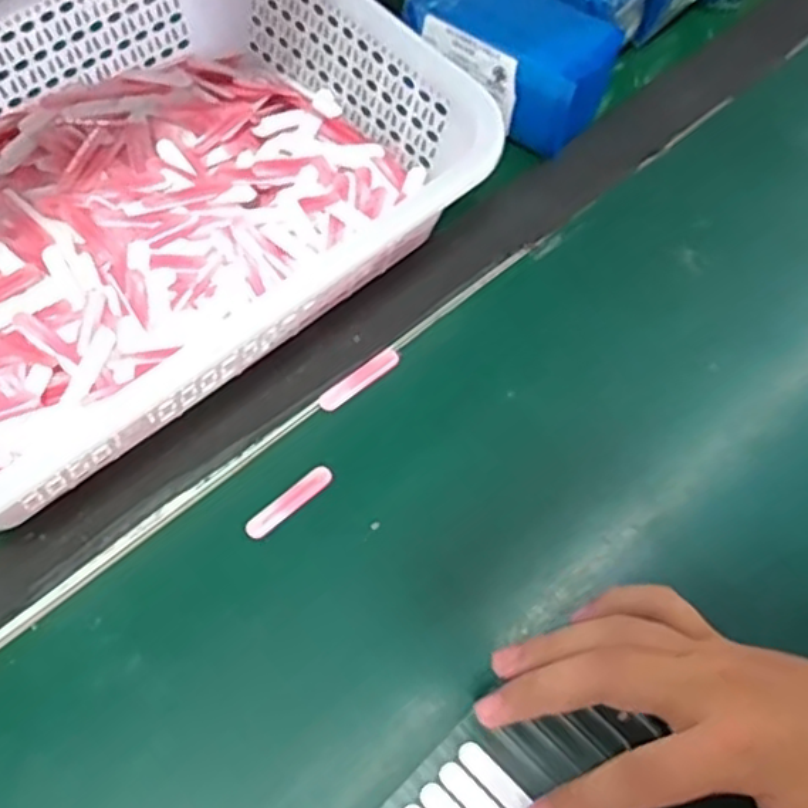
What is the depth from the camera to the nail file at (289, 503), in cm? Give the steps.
Edges: (247, 536), (330, 470)
Actual size across the line of sight ~ 5.2 cm
Apparent size = sqrt((330 - 247)**2 + (536 - 470)**2) = 106 px
Focal length ~ 850 px
Distance = focal length * actual size / apparent size = 850 * 5.2 / 106 = 41.7 cm
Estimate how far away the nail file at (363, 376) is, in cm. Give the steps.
Edges: (320, 408), (399, 352)
Actual size across the line of sight ~ 5.1 cm
Apparent size = sqrt((399 - 320)**2 + (408 - 352)**2) = 97 px
Distance = focal length * actual size / apparent size = 850 * 5.1 / 97 = 44.7 cm
